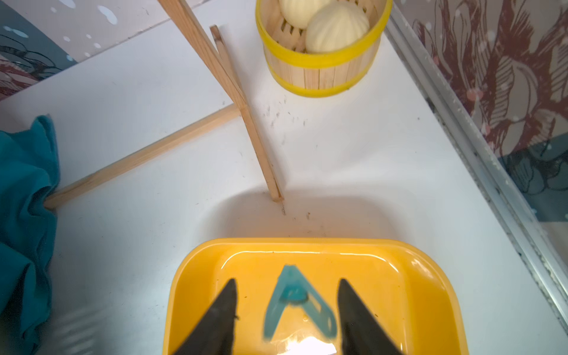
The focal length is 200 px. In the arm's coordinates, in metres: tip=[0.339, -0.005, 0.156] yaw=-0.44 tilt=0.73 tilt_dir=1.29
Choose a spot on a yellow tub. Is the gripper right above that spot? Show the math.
Yellow tub: at (307, 243)
Spot straight below the gripper: (303, 254)
Gap right in the picture: about 0.007 m
Gap up in the picture: about 0.015 m
Picture right, in the arm's axes = (cos(yaw), sin(yaw)) = (cos(-0.44), sin(-0.44)) = (0.905, -0.426)
Picture up, in the arm's axes = (-sin(yaw), cos(yaw)) = (0.426, 0.905)
Move = gap right * picture right + gap up * picture up = 0.007 * (0.905, -0.426) + 0.015 * (0.426, 0.905) = (0.013, 0.011) m
Goal = tip + move = (0.339, -0.005) + (0.013, 0.011) = (0.352, 0.006) m
Distance to move = sqrt(0.013^2 + 0.011^2) = 0.017 m
Lined up (within 0.02 m)? 0.017 < 0.02, so yes
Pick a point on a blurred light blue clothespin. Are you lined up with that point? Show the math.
Blurred light blue clothespin: at (289, 289)
Spot straight below the gripper: (303, 254)
Gap right in the picture: about -0.016 m
Gap up in the picture: about -0.036 m
Picture right, in the arm's axes = (cos(yaw), sin(yaw)) = (cos(-0.44), sin(-0.44)) = (0.905, -0.426)
Picture up, in the arm's axes = (-sin(yaw), cos(yaw)) = (0.426, 0.905)
Move = gap right * picture right + gap up * picture up = -0.016 * (0.905, -0.426) + (-0.036) * (0.426, 0.905) = (-0.030, -0.026) m
Goal = tip + move = (0.339, -0.005) + (-0.030, -0.026) = (0.309, -0.031) m
Distance to move = sqrt((-0.030)^2 + (-0.026)^2) = 0.040 m
Lined up (within 0.02 m)? 0.040 >= 0.02, so no
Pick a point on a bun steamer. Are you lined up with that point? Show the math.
Bun steamer: at (322, 61)
Spot straight below the gripper: (303, 254)
Gap right in the picture: about 0.027 m
Gap up in the picture: about 0.198 m
Picture right, in the arm's axes = (cos(yaw), sin(yaw)) = (cos(-0.44), sin(-0.44)) = (0.905, -0.426)
Picture up, in the arm's axes = (-sin(yaw), cos(yaw)) = (0.426, 0.905)
Move = gap right * picture right + gap up * picture up = 0.027 * (0.905, -0.426) + 0.198 * (0.426, 0.905) = (0.109, 0.168) m
Goal = tip + move = (0.339, -0.005) + (0.109, 0.168) = (0.448, 0.163) m
Distance to move = sqrt(0.109^2 + 0.168^2) = 0.200 m
Lined up (within 0.02 m)? 0.200 >= 0.02, so no
